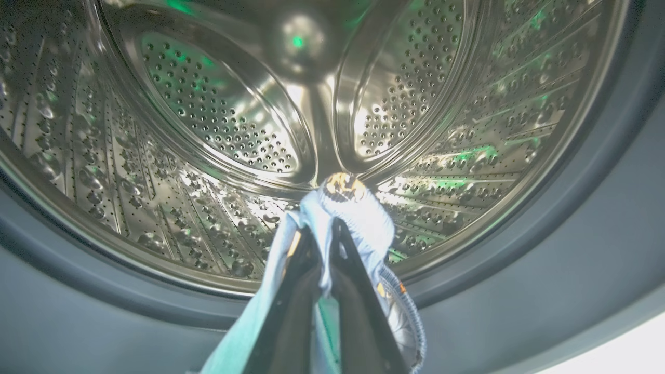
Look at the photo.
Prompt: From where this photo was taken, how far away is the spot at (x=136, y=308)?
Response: About 14.8 centimeters.

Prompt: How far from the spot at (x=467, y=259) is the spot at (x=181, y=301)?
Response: About 19.3 centimeters.

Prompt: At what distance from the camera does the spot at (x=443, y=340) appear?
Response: About 14.5 centimeters.

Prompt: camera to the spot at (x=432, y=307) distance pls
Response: About 16.1 centimeters.

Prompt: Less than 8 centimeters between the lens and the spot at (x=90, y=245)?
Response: No.

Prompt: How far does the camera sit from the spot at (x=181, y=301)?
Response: About 17.0 centimeters.

